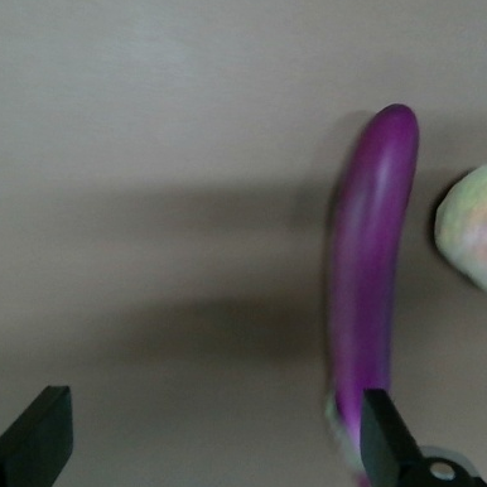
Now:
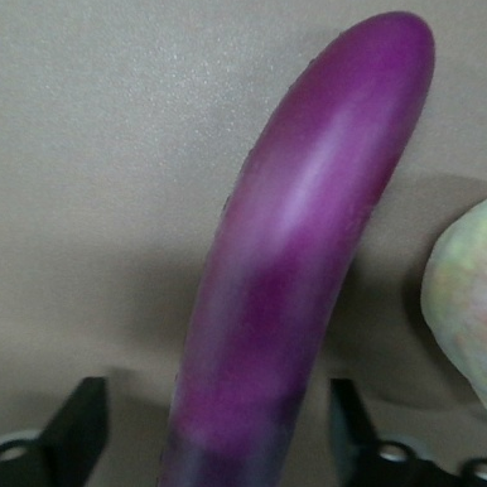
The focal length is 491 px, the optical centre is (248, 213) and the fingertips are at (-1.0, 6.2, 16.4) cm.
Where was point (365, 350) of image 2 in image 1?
[412, 275]
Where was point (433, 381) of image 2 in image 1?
[450, 280]
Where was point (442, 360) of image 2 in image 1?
[452, 270]
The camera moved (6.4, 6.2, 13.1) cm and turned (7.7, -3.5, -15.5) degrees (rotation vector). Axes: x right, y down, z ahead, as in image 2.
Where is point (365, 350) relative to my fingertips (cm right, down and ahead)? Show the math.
Match in image 1: (412, 275)
Lens distortion: small
With the camera's turn undone = (412, 275) rotated by (-7.7, 3.5, 15.5) degrees = (419, 394)
Disparity in x = 419 - 365 = 54 px
Pixels from centre = 419 - 248 = 171 px
Depth = (focal length × move right - pixels from centre × move ahead) / disparity = (491 × 6.4 - 171 × 13.1) / 54 = (3142.4 - 2240.1) / 54 = 902.3 / 54 = 16.7 cm
Right of the camera = (x - centre x) × depth / focal length = (365 - 248) × 16.7 / 491 = 4.0 cm
Down from the camera = (y - centre y) × depth / focal length = (350 - 213) × 16.7 / 491 = 4.7 cm
Offset = (right, down, depth) - fingertips = (4.0, 4.7, 16.7) - (-1.0, 6.2, 16.4) = (5.0, -1.5, 0.3) cm
Would the fingertips close on that exact spot? no
